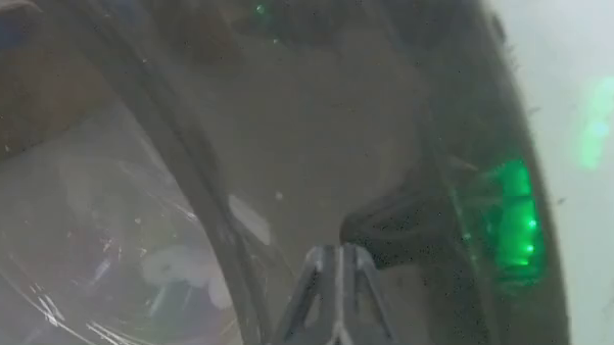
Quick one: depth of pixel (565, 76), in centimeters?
10.9
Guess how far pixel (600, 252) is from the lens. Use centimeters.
11.8
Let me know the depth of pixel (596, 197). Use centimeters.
11.5
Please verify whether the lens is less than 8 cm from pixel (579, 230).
No
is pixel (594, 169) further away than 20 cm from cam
No
